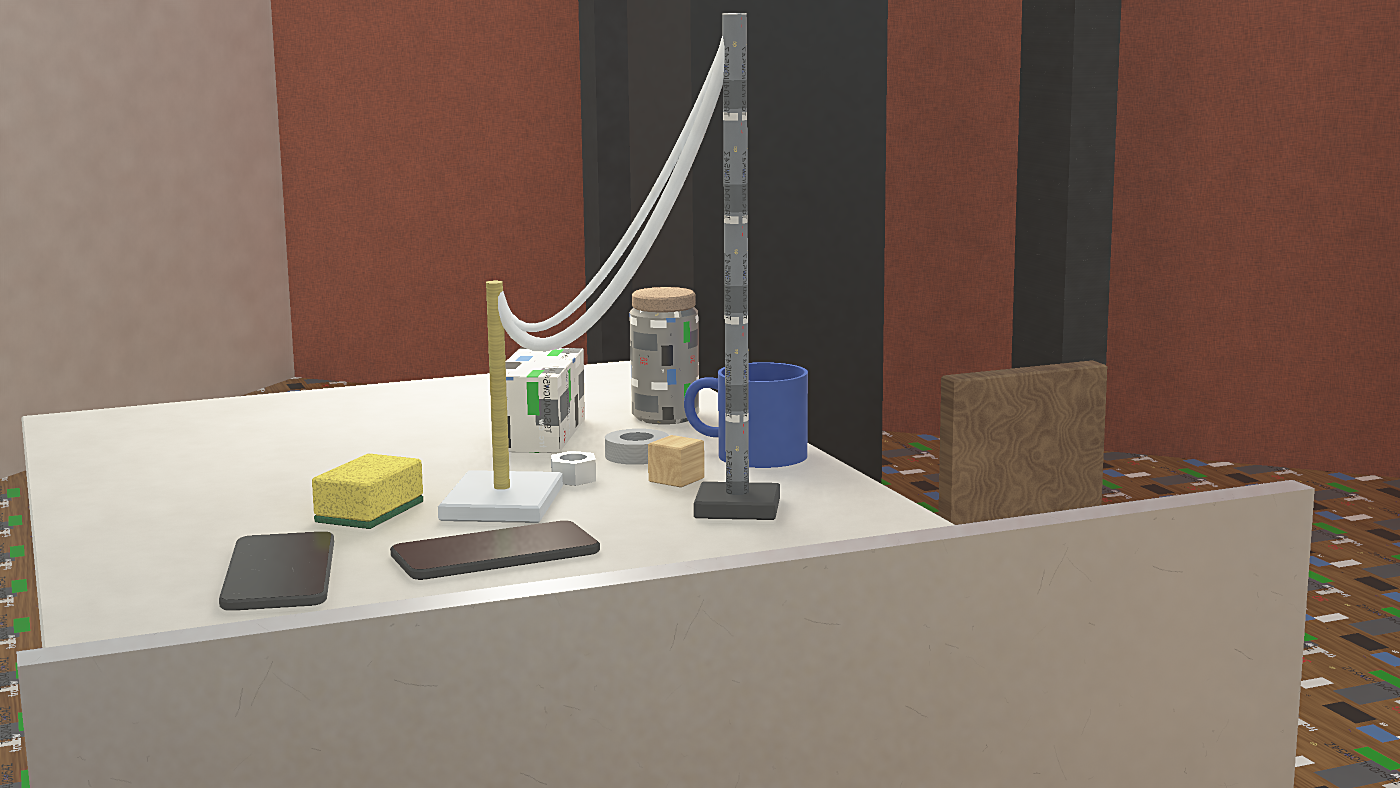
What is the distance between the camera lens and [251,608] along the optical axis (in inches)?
50.27

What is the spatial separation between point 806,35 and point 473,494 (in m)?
1.90

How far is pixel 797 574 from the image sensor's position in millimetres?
945

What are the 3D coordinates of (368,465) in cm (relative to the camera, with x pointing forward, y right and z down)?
(150.8, -28.0, 6.0)

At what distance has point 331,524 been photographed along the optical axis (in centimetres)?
147.6

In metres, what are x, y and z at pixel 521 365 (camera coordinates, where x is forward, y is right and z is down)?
(1.722, -0.172, -0.027)

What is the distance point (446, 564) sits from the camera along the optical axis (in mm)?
1346

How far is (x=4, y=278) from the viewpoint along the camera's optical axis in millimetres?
3938

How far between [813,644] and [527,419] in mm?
768

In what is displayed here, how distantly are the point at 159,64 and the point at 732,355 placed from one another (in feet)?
10.72

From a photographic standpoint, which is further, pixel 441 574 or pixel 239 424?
pixel 239 424

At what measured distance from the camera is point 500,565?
135.9 centimetres

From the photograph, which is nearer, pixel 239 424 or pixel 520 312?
pixel 239 424

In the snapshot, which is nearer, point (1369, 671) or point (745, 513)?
point (745, 513)

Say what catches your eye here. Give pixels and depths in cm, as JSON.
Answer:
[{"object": "box", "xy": [544, 399], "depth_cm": 167.7}, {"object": "phone", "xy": [278, 571], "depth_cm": 133.4}]

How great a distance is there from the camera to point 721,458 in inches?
65.23

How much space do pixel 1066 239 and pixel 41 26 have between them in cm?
229.3

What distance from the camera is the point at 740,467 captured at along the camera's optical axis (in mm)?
1489
